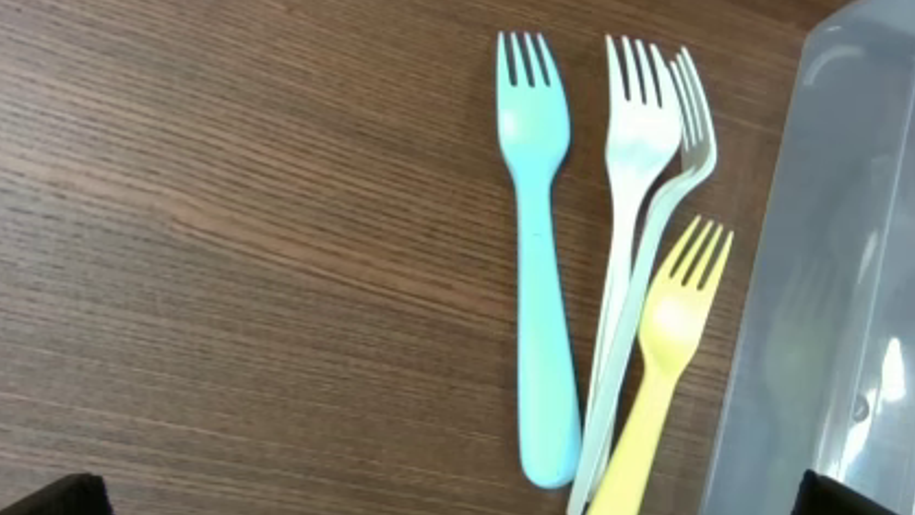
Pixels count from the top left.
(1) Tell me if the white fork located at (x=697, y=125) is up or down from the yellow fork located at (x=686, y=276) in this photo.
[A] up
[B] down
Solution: A
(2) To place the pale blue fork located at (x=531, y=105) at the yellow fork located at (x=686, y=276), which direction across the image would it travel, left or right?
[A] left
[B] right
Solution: B
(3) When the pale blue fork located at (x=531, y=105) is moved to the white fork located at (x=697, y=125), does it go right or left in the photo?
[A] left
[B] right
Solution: B
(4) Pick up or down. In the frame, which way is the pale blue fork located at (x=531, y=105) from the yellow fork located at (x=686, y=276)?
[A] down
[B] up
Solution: B
